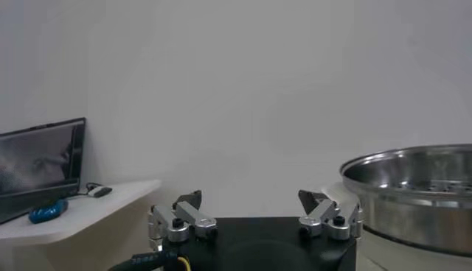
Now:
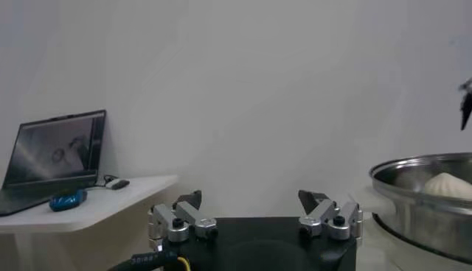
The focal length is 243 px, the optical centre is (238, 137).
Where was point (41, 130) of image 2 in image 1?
[18, 141]
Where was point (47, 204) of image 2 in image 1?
[26, 216]
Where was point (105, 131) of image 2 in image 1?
[86, 139]
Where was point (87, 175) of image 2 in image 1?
[68, 184]
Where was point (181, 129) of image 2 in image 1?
[163, 135]
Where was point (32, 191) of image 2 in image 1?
[11, 203]
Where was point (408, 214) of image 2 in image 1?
[371, 207]
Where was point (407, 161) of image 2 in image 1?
[373, 157]
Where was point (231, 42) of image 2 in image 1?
[208, 47]
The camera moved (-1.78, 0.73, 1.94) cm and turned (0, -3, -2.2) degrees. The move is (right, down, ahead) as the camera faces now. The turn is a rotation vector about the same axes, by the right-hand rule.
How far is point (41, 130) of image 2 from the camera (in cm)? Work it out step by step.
Same point in image 1: (18, 141)
Lens distortion: small
Without the rotation = (18, 141) rotated by (0, 3, 2.2) degrees = (40, 133)
Shift in y = 133 - 130 = 3 px, too small to triangulate
Depth by eye ≈ 81.1 cm
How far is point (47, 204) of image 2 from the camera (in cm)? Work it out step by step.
Same point in image 1: (26, 216)
Lens distortion: small
Without the rotation = (26, 216) rotated by (0, 3, 2.2) degrees = (45, 205)
Shift in x = 45 - 47 = -2 px, too small to triangulate
Depth by eye ≈ 52.7 cm
